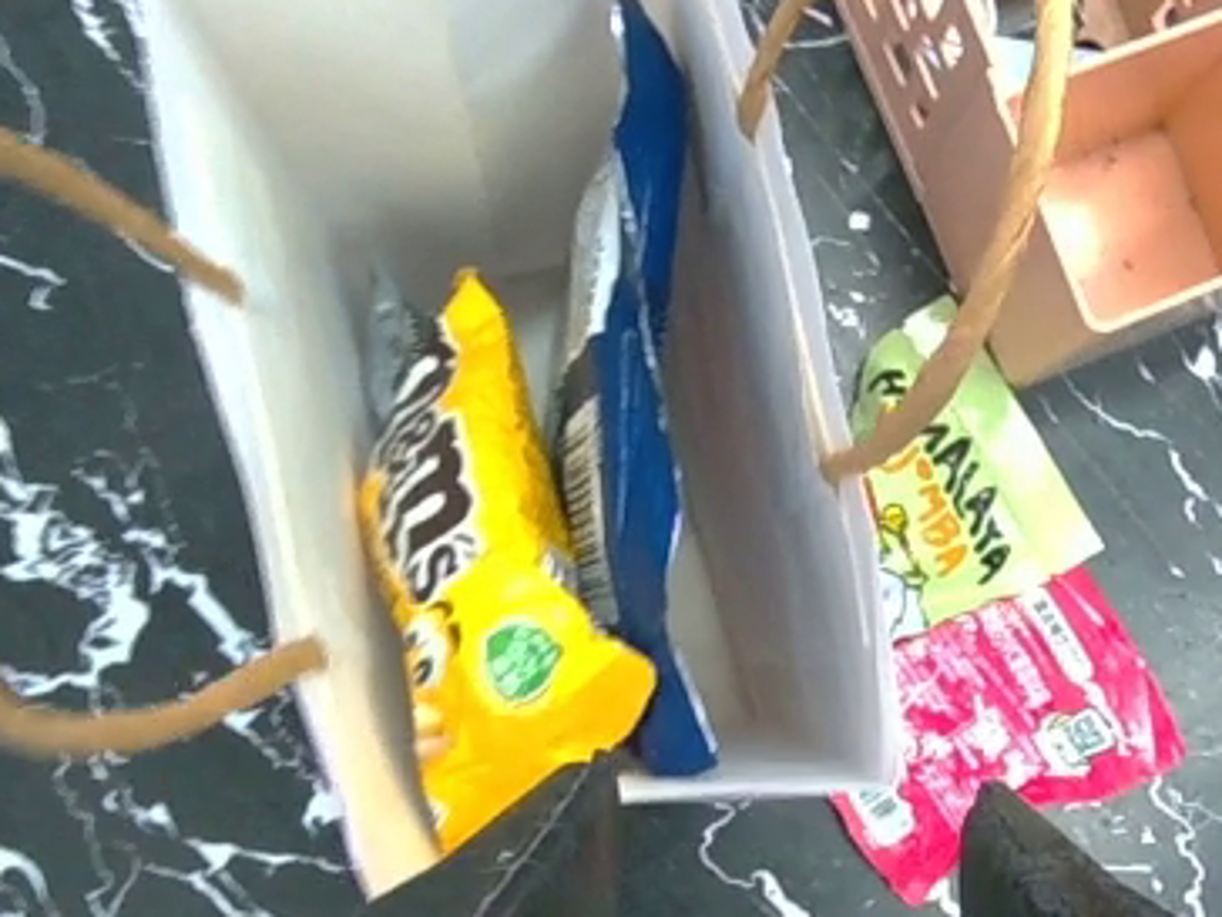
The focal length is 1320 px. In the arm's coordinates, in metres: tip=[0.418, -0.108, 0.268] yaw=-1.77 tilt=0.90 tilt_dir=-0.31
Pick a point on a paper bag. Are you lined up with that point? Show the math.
Paper bag: at (773, 461)
Where the gripper would land if it went straight down: (730, 758)
Gap right in the picture ≈ 0.007 m
Gap up in the picture ≈ 0.049 m
Picture right, in the arm's axes = (cos(yaw), sin(yaw)) = (cos(-1.77), sin(-1.77)) = (-0.198, -0.980)
Picture up, in the arm's axes = (-sin(yaw), cos(yaw)) = (0.980, -0.198)
Move = gap right × picture right + gap up × picture up = 0.007 × (-0.198, -0.980) + 0.049 × (0.980, -0.198) = (0.047, -0.017) m
Goal = tip + move = (0.418, -0.108) + (0.047, -0.017) = (0.465, -0.125) m
Length of the move = √(0.047² + (-0.017)²) = 0.050 m
Lined up (within 0.02 m)? 0.050 ≥ 0.02, so no
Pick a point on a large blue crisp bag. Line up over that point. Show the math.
Large blue crisp bag: at (632, 394)
Where the gripper would land if it went straight down: (730, 758)
Gap right in the picture ≈ -0.016 m
Gap up in the picture ≈ 0.060 m
Picture right, in the arm's axes = (cos(yaw), sin(yaw)) = (cos(-1.77), sin(-1.77)) = (-0.198, -0.980)
Picture up, in the arm's axes = (-sin(yaw), cos(yaw)) = (0.980, -0.198)
Move = gap right × picture right + gap up × picture up = -0.016 × (-0.198, -0.980) + 0.060 × (0.980, -0.198) = (0.062, 0.004) m
Goal = tip + move = (0.418, -0.108) + (0.062, 0.004) = (0.480, -0.104) m
Length of the move = √(0.062² + 0.004²) = 0.062 m
Lined up before the move (within 0.02 m)? 0.062 ≥ 0.02, so no
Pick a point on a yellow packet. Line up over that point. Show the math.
Yellow packet: at (495, 579)
Where the gripper would land if it went straight down: (730, 758)
Gap right in the picture ≈ -0.041 m
Gap up in the picture ≈ 0.030 m
Picture right, in the arm's axes = (cos(yaw), sin(yaw)) = (cos(-1.77), sin(-1.77)) = (-0.198, -0.980)
Picture up, in the arm's axes = (-sin(yaw), cos(yaw)) = (0.980, -0.198)
Move = gap right × picture right + gap up × picture up = -0.041 × (-0.198, -0.980) + 0.030 × (0.980, -0.198) = (0.038, 0.034) m
Goal = tip + move = (0.418, -0.108) + (0.038, 0.034) = (0.456, -0.074) m
Length of the move = √(0.038² + 0.034²) = 0.051 m
Lined up before the move (within 0.02 m)? 0.051 ≥ 0.02, so no
